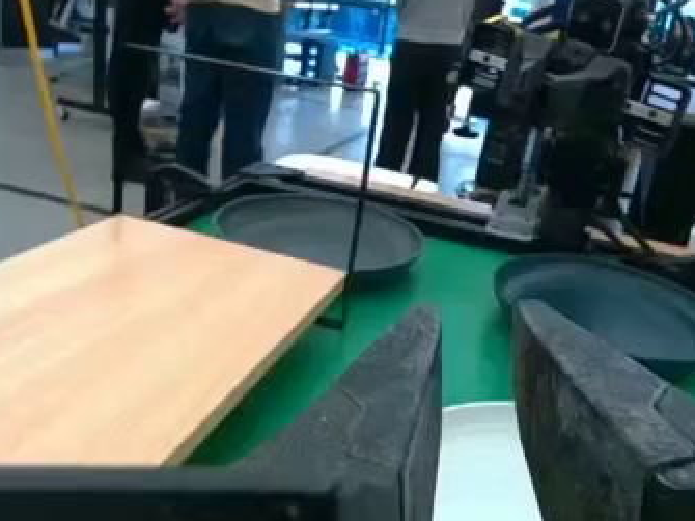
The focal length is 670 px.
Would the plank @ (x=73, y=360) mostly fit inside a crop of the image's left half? Yes
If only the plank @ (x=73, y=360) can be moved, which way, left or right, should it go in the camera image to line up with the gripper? Right
